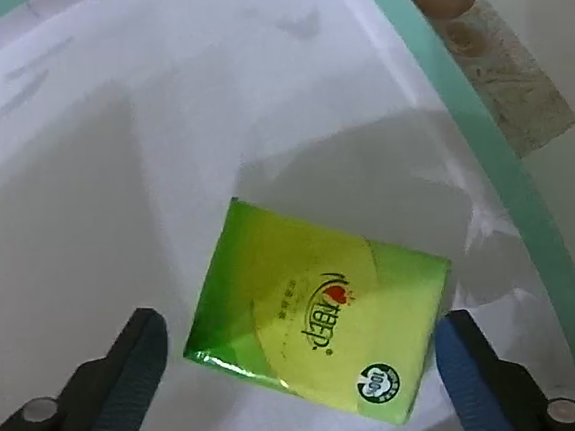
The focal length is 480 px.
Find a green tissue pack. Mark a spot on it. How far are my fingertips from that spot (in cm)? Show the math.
Where the fingertips would meet: pixel (300, 318), depth ≈ 12.9 cm
Green tissue pack: pixel (324, 315), depth ≈ 11.6 cm
Ahead = object depth − fingertip depth = 11.6 − 12.9 = -1.3 cm
Right of the fingertips ≈ 0.6 cm
Down from the fingertips ≈ -0.5 cm
Straight-line distance = √(ahead² + right² + down²) = √((-1.3)² + 0.6² + (-0.5)²) = 1.5 cm
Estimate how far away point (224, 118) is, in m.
0.16
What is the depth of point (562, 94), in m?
0.16
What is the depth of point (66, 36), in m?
0.18
